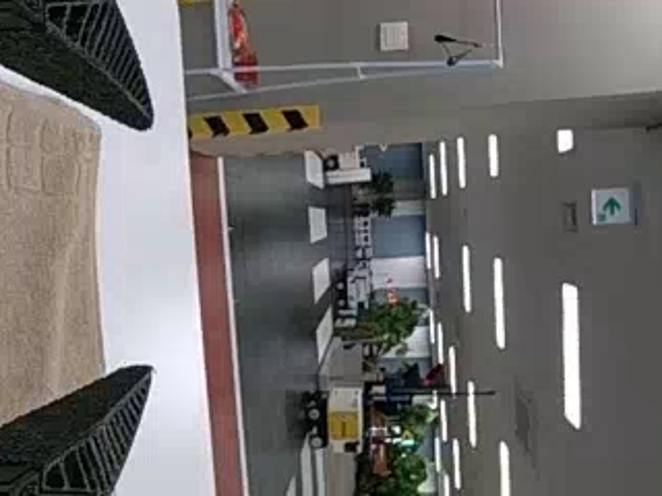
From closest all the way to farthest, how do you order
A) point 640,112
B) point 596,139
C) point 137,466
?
point 137,466, point 640,112, point 596,139

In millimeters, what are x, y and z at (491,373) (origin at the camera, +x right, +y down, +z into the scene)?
(2509, 1961, 6987)

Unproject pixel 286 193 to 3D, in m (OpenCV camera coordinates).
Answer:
(-0.521, -0.643, 5.263)

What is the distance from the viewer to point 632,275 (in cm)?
293.5

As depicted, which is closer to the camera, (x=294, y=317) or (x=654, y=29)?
(x=654, y=29)

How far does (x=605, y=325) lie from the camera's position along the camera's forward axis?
10.893ft

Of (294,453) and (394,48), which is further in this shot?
(294,453)

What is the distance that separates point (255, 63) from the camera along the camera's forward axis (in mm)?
1954

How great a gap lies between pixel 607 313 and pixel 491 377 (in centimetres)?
405.1

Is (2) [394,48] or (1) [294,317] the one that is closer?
(2) [394,48]

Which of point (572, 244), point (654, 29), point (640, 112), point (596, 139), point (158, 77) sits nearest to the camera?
point (158, 77)

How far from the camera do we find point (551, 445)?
4.559 meters

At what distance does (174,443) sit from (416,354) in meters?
9.095

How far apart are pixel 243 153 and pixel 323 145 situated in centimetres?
51.9

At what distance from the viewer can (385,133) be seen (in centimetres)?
241.9

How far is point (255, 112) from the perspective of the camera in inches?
82.22

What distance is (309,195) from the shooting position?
683.4cm

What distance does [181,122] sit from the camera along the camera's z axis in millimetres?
581

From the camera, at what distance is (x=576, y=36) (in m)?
1.895

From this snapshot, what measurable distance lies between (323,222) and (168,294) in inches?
298.31

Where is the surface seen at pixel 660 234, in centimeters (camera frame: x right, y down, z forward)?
(194.2, -7.9, 260.2)

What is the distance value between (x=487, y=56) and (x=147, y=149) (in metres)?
1.838

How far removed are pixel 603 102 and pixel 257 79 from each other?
5.066ft
